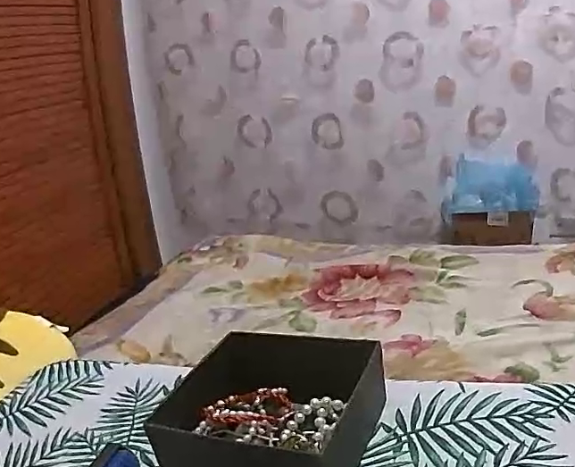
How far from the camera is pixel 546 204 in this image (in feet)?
6.645

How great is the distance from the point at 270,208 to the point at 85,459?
6.721ft

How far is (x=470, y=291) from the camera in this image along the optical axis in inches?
48.04

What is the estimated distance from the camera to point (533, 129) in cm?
198.1

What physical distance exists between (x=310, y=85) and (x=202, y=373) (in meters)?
1.944

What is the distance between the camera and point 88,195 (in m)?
1.401

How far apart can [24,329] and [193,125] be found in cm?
172.5

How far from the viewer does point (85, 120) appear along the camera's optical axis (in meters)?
1.384

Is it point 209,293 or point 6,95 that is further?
point 209,293

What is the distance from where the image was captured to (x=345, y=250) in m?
1.566

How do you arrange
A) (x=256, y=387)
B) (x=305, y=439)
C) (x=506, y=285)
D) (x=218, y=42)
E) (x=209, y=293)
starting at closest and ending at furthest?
(x=305, y=439)
(x=256, y=387)
(x=506, y=285)
(x=209, y=293)
(x=218, y=42)

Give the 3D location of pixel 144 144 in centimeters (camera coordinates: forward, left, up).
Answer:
(244.9, 66.0, 41.4)

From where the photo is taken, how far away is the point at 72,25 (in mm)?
1307

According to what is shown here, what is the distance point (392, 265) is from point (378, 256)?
79 millimetres

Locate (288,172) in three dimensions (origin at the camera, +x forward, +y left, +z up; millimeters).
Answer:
(2347, -3, 259)

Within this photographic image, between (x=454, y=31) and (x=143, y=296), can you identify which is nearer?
(x=143, y=296)

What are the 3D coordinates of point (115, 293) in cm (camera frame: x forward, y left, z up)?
(148.5, 48.4, -15.7)

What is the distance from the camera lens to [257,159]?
237.1cm

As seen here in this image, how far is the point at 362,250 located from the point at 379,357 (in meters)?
1.172

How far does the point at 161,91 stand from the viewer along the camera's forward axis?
241.8 cm

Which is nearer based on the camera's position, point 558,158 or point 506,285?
point 506,285

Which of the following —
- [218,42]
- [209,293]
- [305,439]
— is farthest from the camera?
[218,42]

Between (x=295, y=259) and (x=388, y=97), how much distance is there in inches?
36.60
